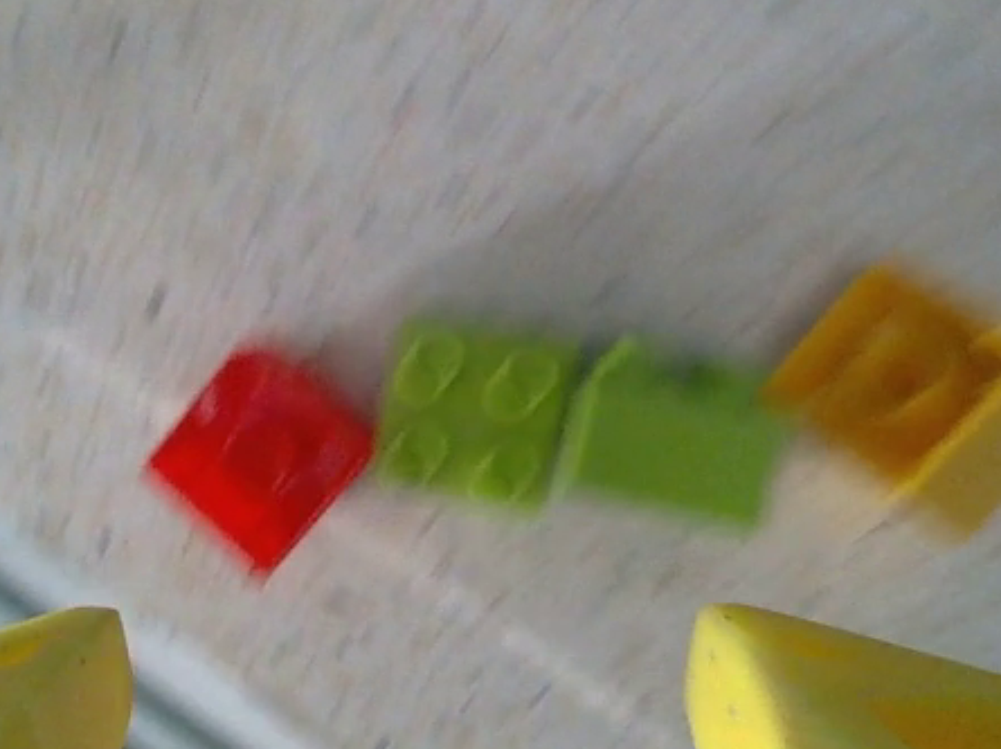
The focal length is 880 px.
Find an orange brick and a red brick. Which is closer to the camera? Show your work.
Orange brick: at (925, 390), depth ~ 13.9 cm
Red brick: at (262, 450), depth ~ 16.1 cm
Depths: 13.9 < 16.1
Closer: orange brick
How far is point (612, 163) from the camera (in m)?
0.17
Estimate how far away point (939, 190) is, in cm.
15.6
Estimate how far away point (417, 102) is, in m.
0.17
